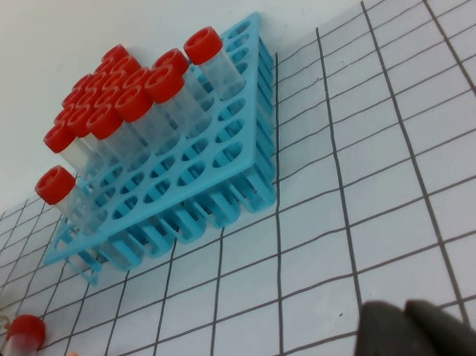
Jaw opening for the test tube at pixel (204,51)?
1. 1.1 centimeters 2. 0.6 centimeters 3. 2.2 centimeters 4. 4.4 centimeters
3
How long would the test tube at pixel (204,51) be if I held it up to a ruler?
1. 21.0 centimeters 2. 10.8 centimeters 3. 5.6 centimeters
3
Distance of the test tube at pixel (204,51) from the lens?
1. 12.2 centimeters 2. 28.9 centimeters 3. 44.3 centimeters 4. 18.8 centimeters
3
